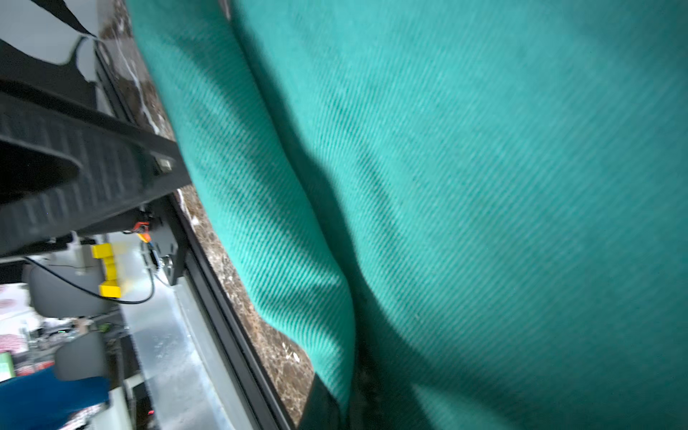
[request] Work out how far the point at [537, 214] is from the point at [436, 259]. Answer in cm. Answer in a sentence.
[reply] It's about 2.3 centimetres.
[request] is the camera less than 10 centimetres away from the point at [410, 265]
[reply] Yes
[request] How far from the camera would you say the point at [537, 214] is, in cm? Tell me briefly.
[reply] 4.9 centimetres or so.
